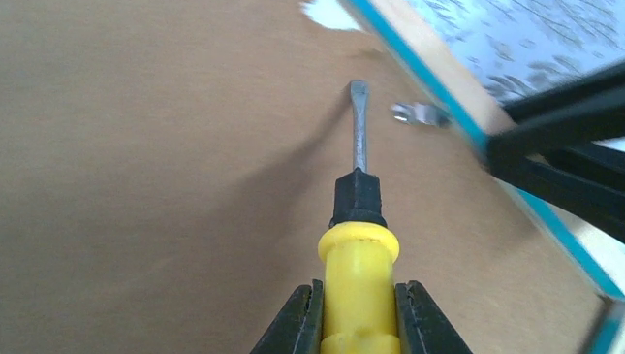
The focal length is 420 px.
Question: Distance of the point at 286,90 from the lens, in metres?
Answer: 0.141 m

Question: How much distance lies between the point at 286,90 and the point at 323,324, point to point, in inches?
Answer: 3.3 in

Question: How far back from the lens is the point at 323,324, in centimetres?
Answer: 8.1 cm

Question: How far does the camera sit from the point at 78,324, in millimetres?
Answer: 111 mm

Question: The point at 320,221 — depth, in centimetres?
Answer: 13.4 cm

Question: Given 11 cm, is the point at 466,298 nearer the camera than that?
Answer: No

